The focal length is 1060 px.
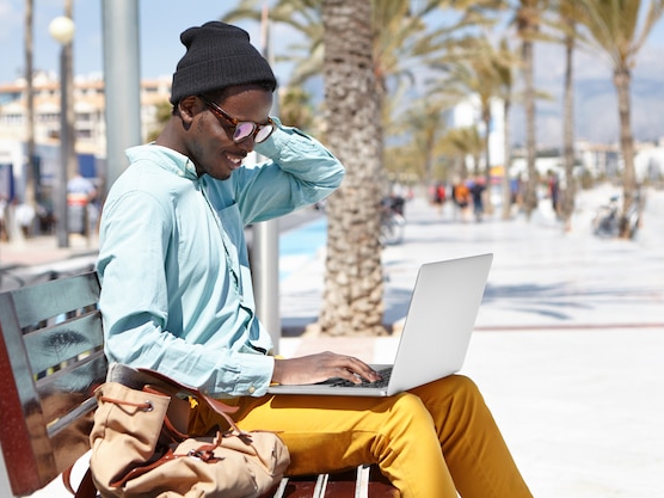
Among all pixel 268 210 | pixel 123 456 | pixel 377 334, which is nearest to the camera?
pixel 123 456

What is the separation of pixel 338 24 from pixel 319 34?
17121mm

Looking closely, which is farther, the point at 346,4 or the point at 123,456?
the point at 346,4

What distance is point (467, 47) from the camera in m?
26.6

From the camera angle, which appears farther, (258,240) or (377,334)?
(377,334)

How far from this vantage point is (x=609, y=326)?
9.00m

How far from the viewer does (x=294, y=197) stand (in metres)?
3.19

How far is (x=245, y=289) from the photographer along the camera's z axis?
2.62 metres

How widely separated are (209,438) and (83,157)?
47.2m

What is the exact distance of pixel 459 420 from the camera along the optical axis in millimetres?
2560

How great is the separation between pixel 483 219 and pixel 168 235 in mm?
39348

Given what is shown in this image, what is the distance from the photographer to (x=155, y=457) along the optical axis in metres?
2.18

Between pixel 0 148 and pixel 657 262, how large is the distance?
3030 cm

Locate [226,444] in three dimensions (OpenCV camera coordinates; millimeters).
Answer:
(-218, 404, 2195)

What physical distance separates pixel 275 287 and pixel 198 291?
477 centimetres

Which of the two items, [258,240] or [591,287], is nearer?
[258,240]

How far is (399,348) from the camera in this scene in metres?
2.28

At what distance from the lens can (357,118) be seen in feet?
29.3

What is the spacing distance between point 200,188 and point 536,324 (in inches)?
286

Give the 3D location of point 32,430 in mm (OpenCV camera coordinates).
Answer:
(-577, 350, 2056)

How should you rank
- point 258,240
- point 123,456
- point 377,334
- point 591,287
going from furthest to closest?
point 591,287 → point 377,334 → point 258,240 → point 123,456

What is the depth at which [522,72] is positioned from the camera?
126 feet

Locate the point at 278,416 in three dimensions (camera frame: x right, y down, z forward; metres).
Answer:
(-0.12, 0.38, 2.42)
